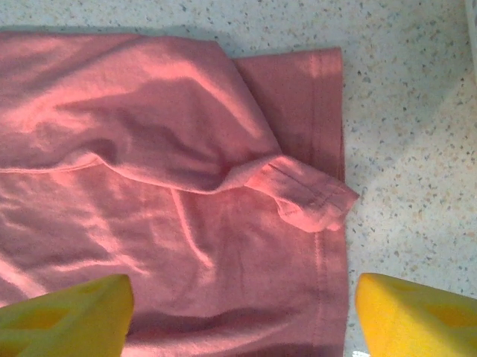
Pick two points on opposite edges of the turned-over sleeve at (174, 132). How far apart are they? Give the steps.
Actual size ≈ 10.5 cm
Opposite edges: (164, 186), (192, 41)
Apparent size = √((192 - 164)² + (186 - 41)²) = 148 px
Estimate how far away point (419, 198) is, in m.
0.191
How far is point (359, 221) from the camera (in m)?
0.197
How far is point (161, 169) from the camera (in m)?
0.196
